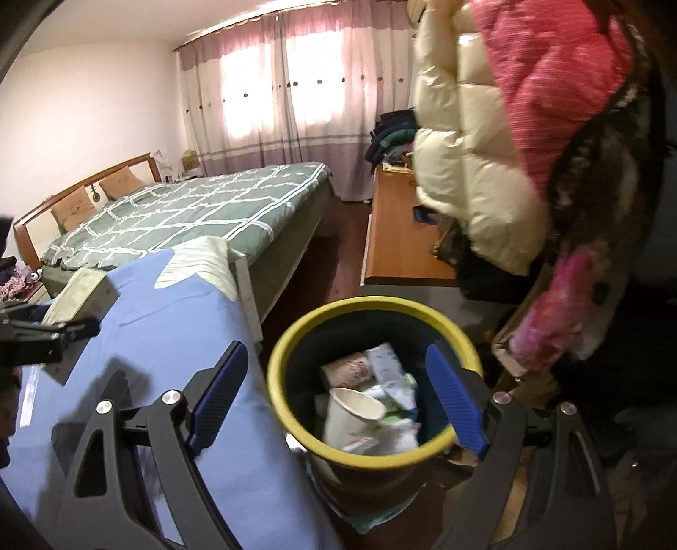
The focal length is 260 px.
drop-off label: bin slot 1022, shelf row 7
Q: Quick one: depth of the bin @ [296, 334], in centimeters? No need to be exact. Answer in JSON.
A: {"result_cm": 31}
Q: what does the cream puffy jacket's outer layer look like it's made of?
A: It looks like a shiny synthetic fabric, such as nylon.
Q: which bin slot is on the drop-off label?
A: slot 1022
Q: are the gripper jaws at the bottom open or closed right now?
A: The jaws are wide open.
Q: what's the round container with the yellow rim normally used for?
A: holding trash
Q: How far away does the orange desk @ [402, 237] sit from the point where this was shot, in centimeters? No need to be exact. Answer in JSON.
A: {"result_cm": 81}
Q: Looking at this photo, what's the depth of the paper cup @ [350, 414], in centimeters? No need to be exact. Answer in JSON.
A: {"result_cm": 27}
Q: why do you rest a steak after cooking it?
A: Resting lets the juices settle back into the meat so less runs out when you cut it.
